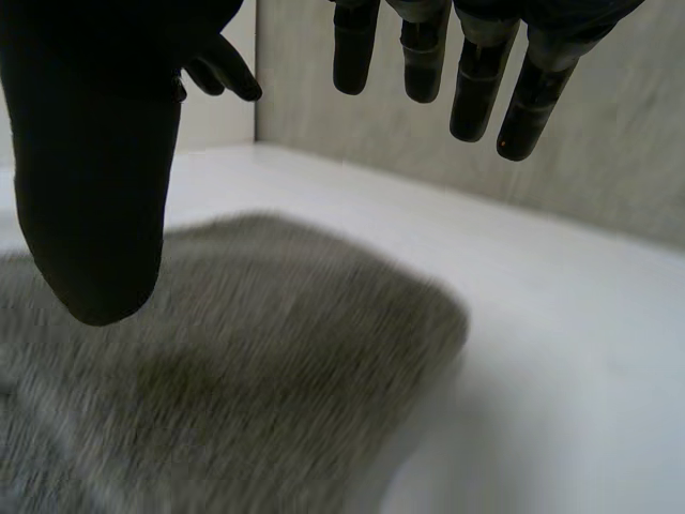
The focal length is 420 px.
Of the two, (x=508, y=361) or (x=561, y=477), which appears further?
(x=508, y=361)

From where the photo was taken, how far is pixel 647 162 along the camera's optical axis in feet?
1.691

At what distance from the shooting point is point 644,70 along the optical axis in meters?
0.494

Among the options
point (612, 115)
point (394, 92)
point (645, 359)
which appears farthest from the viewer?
point (394, 92)

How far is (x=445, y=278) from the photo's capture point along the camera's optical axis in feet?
1.256

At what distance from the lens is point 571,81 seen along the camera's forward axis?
0.544 metres

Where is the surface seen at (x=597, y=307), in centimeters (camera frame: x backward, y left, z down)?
(-35.6, -22.1, 4.6)

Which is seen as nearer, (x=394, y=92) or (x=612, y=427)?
(x=612, y=427)

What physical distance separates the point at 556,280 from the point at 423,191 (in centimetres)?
30.8

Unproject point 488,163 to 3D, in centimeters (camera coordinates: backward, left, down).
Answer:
(-64.0, -22.8, -13.7)

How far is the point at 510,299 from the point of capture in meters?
0.354

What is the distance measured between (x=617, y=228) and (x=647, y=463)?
432 mm

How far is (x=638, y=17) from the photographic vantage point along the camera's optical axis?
0.486 meters

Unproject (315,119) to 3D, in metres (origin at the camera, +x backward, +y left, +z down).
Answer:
(-0.832, 0.046, -0.265)

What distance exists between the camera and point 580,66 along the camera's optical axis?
0.533 metres

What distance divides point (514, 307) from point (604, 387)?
0.312 feet

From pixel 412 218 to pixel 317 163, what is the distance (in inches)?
12.67

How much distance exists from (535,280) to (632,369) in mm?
132

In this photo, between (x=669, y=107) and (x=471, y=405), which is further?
(x=669, y=107)

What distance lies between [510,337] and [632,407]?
0.262 ft

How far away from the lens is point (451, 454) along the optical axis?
19.9 centimetres

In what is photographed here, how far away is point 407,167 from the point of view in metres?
0.732

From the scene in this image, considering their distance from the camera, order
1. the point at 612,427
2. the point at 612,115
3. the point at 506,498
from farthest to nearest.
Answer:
the point at 612,115 > the point at 612,427 > the point at 506,498
